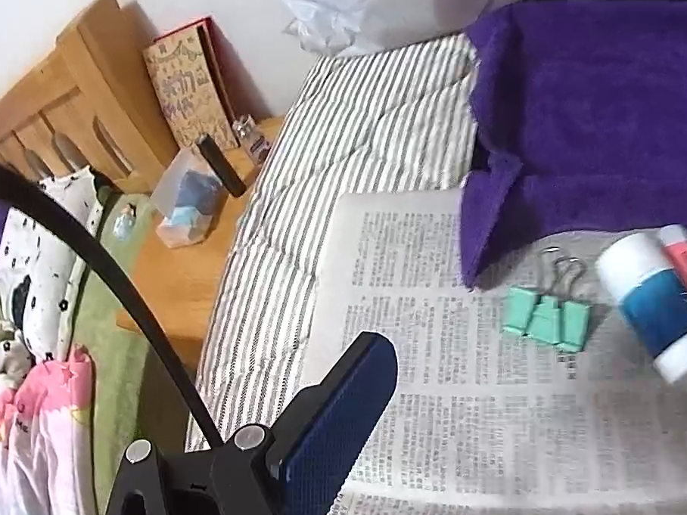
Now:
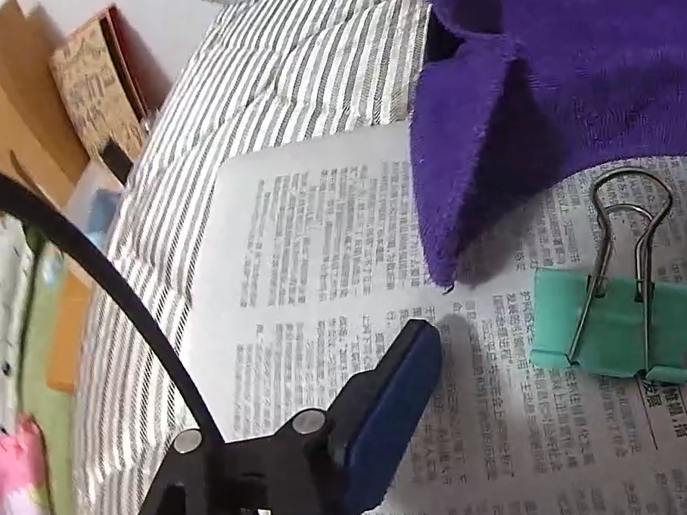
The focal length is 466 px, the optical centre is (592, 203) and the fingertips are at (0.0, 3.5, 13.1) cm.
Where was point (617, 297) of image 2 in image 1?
[548, 306]
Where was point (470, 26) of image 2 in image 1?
[497, 139]
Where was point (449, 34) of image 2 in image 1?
[483, 148]
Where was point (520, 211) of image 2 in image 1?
[514, 254]
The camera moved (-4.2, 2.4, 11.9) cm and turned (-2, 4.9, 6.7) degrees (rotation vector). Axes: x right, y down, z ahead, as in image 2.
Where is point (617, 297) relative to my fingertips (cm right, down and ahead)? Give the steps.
In image 1: (548, 306)
Lens distortion: small
Corrected for the turn = (548, 306) rotated by (2, -4.9, -6.7) degrees = (519, 297)
Disparity in x = 519 − 617 = -98 px
Pixels from centre = 519 − 592 = -73 px
Depth = (focal length × move right − pixels from centre × move ahead) ÷ disparity = (466 × (-4.2) − (-73) × 11.9) ÷ (-98) = (-1957.2 − (-868.7)) ÷ (-98) = -1088.5 ÷ (-98) = 11.1 cm
Right of the camera = (x − centre x) × depth ÷ focal length = (617 − 592) × 11.1 ÷ 466 = 0.6 cm
Down from the camera = (y − centre y) × depth ÷ focal length = (297 − 203) × 11.1 ÷ 466 = 2.2 cm
From the fingertips = (right, down, depth) − fingertips = (0.6, 2.2, 11.1) − (0.0, 3.5, 13.1) = (0.6, -1.3, -2.0) cm
Between the fingers? maybe
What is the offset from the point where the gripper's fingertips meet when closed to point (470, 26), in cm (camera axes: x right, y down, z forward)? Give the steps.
In image 1: (497, 139)
Lens distortion: too large to triangulate
Estimated depth ≈ 15.1 cm
Right of the camera ≈ -4.3 cm
Down from the camera ≈ -6.2 cm
From the fingertips = (right, down, depth) − fingertips = (-4.3, -6.2, 15.1) − (0.0, 3.5, 13.1) = (-4.3, -9.7, 2.0) cm
Between the fingers? no
